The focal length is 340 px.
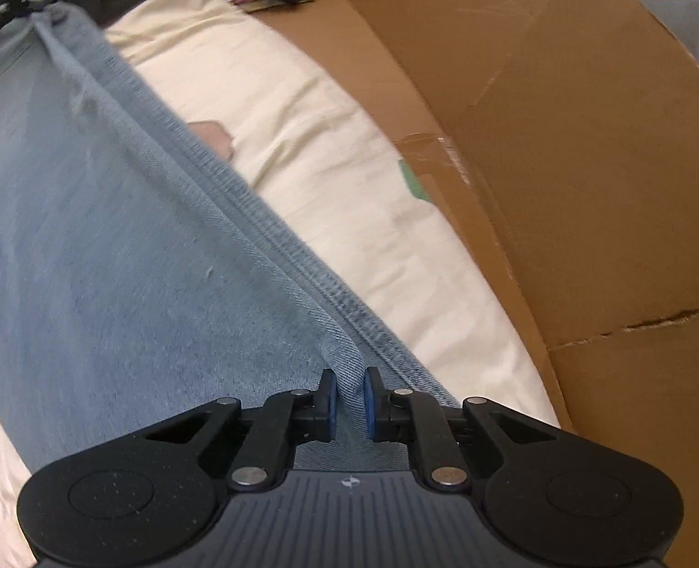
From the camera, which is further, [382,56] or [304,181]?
[382,56]

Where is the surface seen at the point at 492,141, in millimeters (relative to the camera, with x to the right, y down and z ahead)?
(112, -113, 234)

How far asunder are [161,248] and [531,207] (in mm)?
238

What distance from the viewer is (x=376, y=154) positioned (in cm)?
24.0

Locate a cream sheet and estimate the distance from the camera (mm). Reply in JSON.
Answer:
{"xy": [309, 138], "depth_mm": 232}

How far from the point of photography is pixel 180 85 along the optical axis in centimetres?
22.4

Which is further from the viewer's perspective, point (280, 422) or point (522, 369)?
point (522, 369)

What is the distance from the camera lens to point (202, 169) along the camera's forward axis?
7.69 inches

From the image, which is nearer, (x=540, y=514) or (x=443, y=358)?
(x=540, y=514)

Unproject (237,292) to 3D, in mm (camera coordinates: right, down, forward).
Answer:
(-53, 3, 155)

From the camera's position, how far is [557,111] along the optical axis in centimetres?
16.6

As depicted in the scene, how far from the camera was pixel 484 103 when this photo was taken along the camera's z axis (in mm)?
227

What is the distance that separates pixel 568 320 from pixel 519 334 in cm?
4.0

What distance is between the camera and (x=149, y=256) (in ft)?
0.49

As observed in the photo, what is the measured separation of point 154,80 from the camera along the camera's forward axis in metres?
0.22

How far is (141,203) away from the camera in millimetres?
156

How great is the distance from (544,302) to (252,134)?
248mm

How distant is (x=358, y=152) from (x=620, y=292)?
20.2cm
